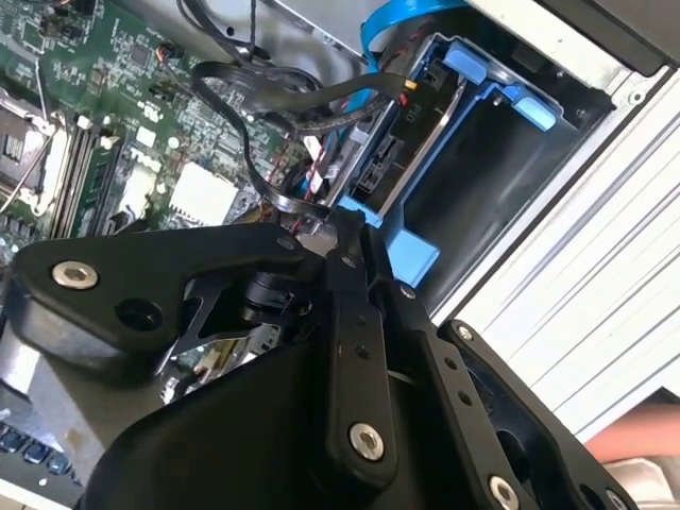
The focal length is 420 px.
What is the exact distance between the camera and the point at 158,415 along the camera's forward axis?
2.49 inches

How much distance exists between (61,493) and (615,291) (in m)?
0.479

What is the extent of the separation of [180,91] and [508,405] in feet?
1.001

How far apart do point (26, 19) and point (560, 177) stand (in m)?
0.370

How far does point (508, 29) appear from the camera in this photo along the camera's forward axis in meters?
0.138

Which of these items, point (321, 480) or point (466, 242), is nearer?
point (321, 480)

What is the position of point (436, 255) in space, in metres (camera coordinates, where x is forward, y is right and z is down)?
(0.193, 0.045, 0.001)

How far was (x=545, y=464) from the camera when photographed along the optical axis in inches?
3.35

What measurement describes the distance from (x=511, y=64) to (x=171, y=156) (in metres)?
0.263

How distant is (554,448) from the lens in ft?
0.280

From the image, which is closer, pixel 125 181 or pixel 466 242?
pixel 466 242

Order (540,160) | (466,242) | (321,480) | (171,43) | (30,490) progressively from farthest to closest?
(30,490) > (171,43) > (466,242) > (540,160) > (321,480)

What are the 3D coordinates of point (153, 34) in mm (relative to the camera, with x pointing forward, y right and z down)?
(295, -131, -155)

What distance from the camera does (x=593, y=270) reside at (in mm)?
348

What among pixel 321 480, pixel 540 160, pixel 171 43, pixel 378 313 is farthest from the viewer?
pixel 171 43

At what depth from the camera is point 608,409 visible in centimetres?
41.2

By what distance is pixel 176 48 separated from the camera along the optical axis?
0.293m

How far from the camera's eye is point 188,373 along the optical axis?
419 millimetres

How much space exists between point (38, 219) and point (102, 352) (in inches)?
15.08

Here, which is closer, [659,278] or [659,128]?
[659,128]

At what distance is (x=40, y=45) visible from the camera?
1.012 feet

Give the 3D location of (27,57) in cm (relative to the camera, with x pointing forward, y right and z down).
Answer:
(31.4, -23.5, -14.7)

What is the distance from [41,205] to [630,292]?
1.674ft
